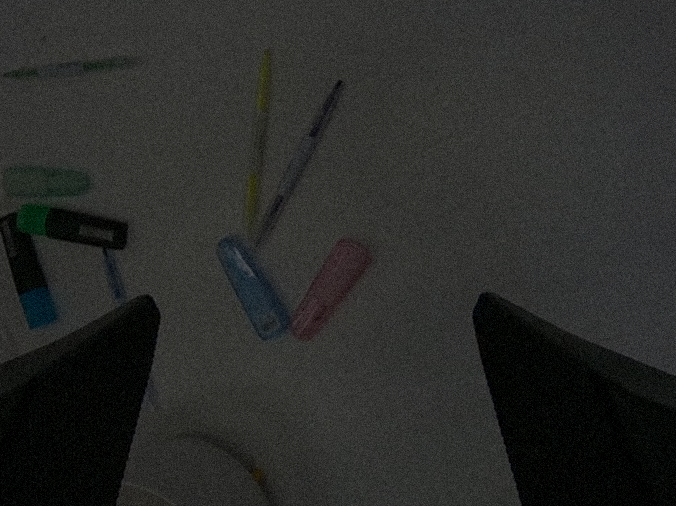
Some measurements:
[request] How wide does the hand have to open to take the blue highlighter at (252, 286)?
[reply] 0.026 m
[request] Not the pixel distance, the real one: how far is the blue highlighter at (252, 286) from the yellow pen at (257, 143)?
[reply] 0.109 m
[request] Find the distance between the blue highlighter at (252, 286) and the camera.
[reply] 0.409 m
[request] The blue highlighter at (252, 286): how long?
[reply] 0.086 m
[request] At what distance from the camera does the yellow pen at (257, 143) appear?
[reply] 0.408 m
